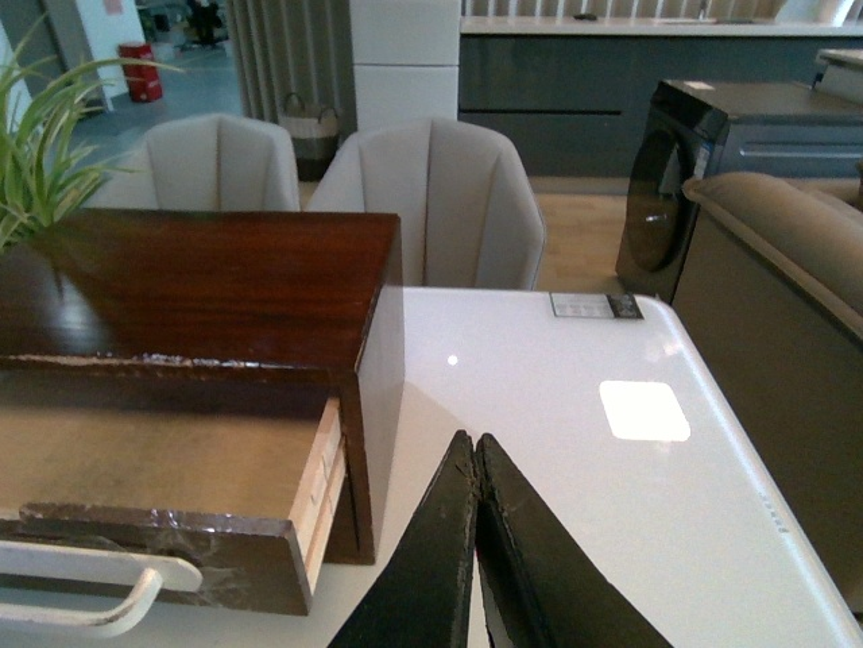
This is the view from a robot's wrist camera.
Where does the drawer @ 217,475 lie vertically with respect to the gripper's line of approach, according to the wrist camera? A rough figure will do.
198 millimeters down

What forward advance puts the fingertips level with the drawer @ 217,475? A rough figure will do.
About 189 millimeters

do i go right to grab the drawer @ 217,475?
No

